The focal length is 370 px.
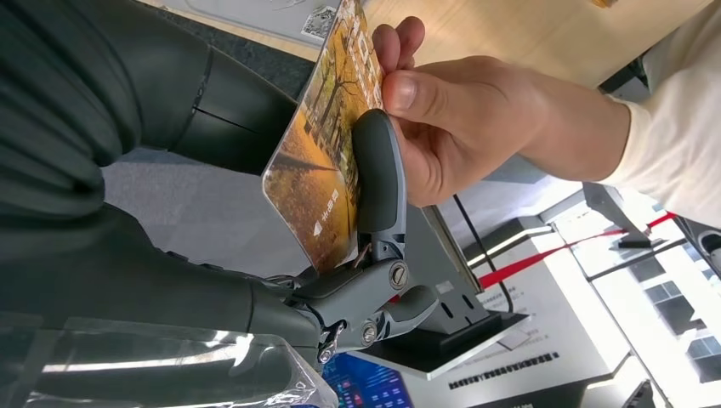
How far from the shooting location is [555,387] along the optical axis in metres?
4.881

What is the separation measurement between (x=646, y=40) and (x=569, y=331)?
529.0 centimetres

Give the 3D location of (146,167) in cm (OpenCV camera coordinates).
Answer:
(-82.8, -16.1, 141.4)

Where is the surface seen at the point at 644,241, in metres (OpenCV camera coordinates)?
(2.358, 0.276, 3.010)

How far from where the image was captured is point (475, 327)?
3.323 feet

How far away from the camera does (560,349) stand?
487.4 cm

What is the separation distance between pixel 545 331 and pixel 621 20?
17.748 ft

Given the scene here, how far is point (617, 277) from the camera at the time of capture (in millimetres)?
5179

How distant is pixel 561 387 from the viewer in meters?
4.830

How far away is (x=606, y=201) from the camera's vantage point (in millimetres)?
3214

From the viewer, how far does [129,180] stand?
1439 mm

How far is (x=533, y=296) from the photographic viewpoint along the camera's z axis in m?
5.086

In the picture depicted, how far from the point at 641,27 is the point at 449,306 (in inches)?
30.14

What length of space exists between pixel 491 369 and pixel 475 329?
508.2 cm

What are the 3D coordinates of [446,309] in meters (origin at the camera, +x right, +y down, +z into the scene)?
(0.242, 0.282, 1.018)

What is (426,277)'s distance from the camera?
105.8 cm
